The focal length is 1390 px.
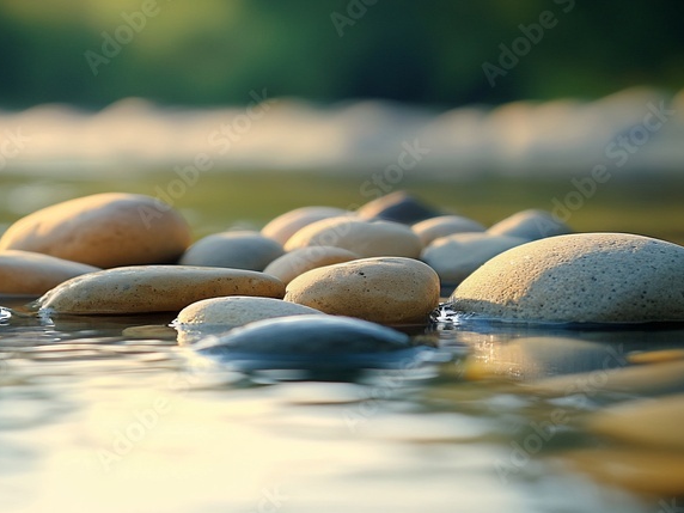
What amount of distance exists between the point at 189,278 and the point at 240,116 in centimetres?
3295

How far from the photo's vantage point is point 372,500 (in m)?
3.32

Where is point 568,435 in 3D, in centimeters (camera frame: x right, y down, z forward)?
(64, 51, 396)

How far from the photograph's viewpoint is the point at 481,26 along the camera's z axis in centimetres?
4174

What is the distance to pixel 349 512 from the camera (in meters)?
3.22

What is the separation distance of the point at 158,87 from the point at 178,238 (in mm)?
33843

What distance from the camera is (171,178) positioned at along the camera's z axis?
2655cm

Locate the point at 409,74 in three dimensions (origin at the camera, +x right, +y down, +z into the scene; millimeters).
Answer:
(1926, -5194, 39855)

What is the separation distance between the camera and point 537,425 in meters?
4.09

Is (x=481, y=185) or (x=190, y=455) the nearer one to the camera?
(x=190, y=455)

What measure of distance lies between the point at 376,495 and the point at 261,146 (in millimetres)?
33556

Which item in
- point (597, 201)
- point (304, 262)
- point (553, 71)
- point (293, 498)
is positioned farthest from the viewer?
point (553, 71)

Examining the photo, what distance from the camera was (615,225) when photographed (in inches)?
503

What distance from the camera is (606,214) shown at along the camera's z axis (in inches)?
567

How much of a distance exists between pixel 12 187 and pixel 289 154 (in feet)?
44.1

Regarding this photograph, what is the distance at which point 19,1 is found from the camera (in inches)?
1888

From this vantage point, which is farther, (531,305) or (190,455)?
(531,305)

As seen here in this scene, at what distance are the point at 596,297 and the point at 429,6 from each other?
121 ft

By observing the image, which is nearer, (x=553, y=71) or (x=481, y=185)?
(x=481, y=185)

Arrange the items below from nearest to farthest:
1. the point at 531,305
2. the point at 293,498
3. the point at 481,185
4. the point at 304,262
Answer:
1. the point at 293,498
2. the point at 531,305
3. the point at 304,262
4. the point at 481,185

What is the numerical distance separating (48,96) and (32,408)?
4018 cm

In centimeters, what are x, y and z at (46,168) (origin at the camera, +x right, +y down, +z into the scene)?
(-703, -210, 3274)

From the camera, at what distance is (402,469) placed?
361cm
